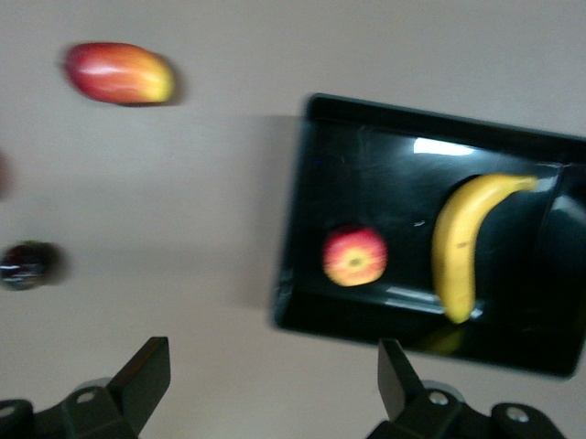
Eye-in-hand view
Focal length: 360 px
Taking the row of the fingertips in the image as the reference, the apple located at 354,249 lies above it.
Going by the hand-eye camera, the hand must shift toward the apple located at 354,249 up.
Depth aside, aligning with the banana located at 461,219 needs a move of 199 millimetres to the right and 46 millimetres up.
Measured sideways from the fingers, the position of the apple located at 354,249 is 74 millimetres to the right.
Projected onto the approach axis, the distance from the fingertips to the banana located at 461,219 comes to 246 millimetres.
